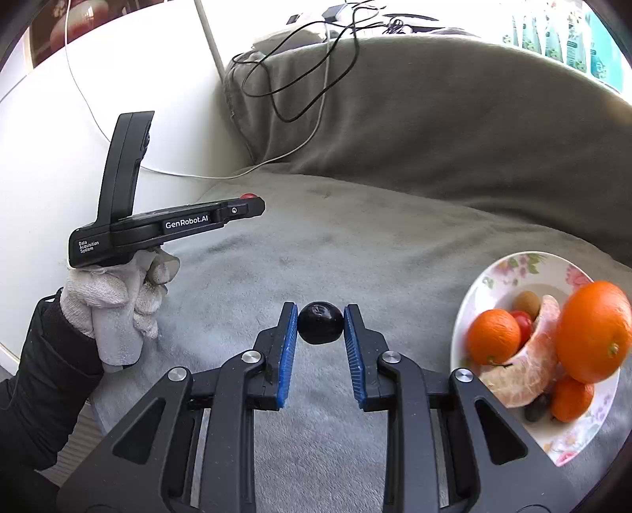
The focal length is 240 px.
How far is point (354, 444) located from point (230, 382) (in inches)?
4.58

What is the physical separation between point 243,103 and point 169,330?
0.368 meters

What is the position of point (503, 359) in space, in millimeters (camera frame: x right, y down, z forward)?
(108, 64, 100)

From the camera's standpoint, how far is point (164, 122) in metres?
0.300

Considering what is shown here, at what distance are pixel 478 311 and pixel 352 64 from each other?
0.915 ft

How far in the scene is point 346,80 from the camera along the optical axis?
0.249 meters

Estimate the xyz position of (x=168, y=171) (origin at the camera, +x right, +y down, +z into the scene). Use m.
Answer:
(-0.250, -0.130, 0.338)

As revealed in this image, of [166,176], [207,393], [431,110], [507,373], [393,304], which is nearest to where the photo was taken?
[207,393]

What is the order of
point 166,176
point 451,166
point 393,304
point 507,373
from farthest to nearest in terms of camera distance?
1. point 166,176
2. point 451,166
3. point 393,304
4. point 507,373

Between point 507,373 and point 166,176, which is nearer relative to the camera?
point 507,373

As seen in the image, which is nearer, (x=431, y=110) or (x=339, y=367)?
(x=339, y=367)

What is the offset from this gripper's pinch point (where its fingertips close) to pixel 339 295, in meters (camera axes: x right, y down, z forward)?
(0.018, 0.004, 0.081)

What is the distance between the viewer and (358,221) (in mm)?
268

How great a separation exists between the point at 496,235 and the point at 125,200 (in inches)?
12.88

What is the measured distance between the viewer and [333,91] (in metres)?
0.271

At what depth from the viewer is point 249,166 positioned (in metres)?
0.475

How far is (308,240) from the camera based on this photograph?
0.874 ft

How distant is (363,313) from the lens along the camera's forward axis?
193 millimetres

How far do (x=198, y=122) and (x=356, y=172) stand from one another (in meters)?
0.289

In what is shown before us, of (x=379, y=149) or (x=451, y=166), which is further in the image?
(x=379, y=149)

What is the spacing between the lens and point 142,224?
0.124 meters

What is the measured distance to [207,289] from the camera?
25.2cm

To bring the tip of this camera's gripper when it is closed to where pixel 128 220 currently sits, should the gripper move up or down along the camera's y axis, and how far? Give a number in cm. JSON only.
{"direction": "up", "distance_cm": 5.5}

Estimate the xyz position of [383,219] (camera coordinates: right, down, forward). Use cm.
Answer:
(7.3, -3.3, 26.1)

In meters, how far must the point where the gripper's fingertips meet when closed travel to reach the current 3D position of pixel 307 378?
0.070

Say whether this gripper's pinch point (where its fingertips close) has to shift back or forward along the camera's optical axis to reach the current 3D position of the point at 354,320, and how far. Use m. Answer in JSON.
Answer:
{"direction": "back", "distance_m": 0.027}

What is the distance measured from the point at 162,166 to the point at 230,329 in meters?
0.299
